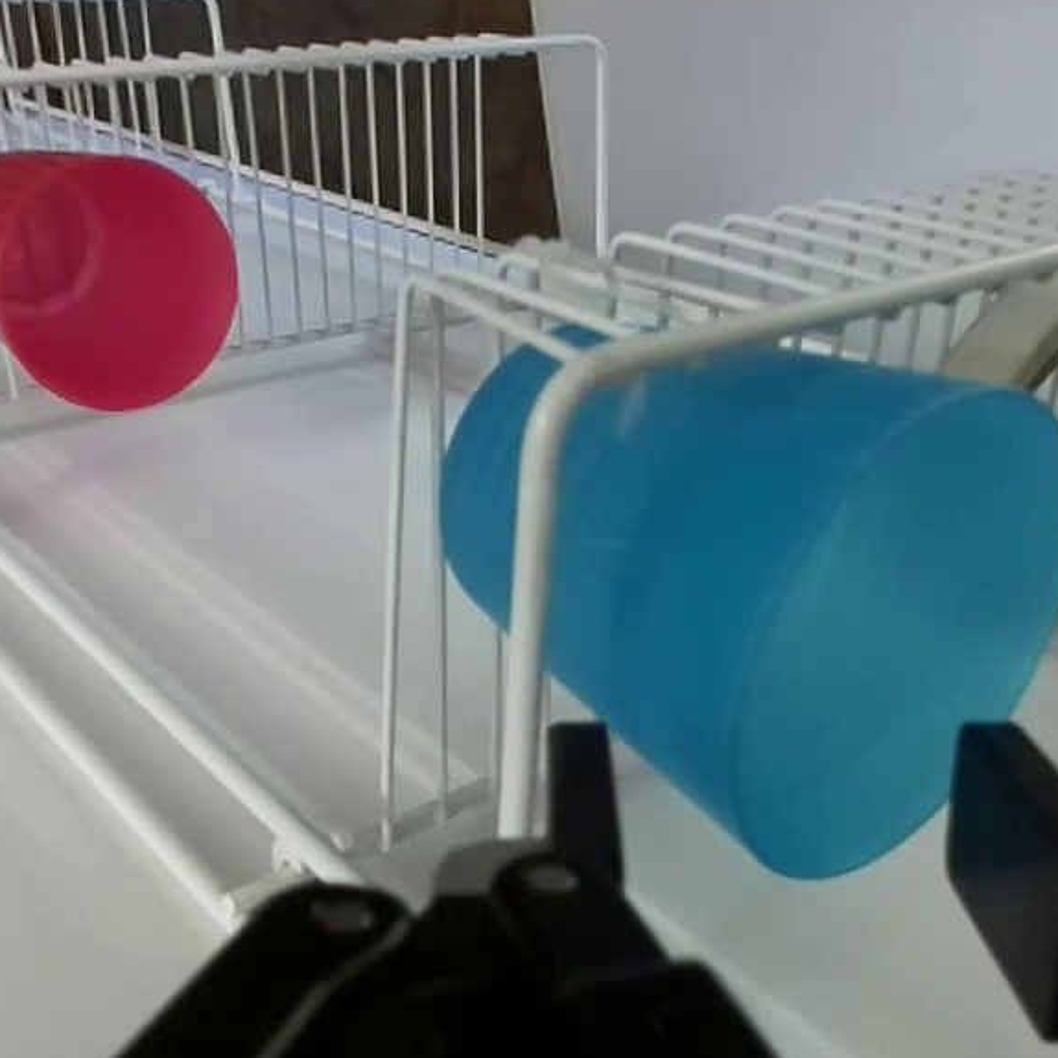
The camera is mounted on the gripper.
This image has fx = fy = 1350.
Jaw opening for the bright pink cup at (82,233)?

~3.0 inches.

